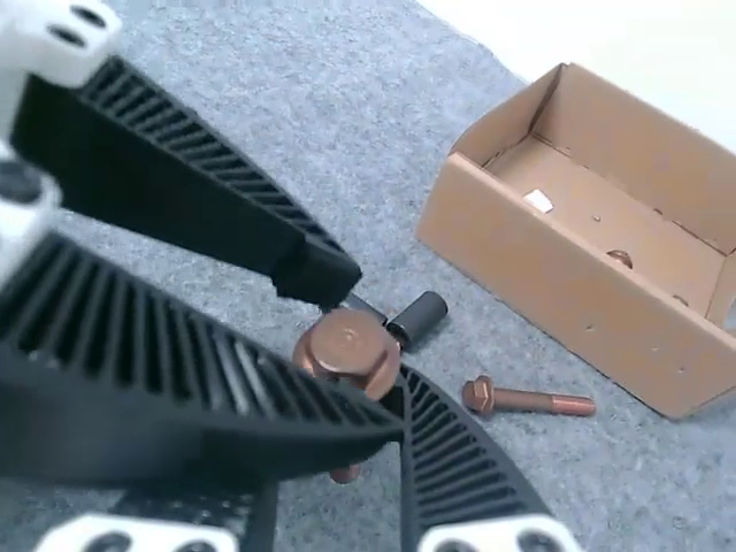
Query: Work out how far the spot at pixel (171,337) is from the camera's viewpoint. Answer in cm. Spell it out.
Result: seven centimetres
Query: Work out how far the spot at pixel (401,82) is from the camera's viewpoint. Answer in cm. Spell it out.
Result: forty-four centimetres
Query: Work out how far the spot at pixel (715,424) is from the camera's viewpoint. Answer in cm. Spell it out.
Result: thirty centimetres
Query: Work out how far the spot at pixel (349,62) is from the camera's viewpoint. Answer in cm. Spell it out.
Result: forty-four centimetres
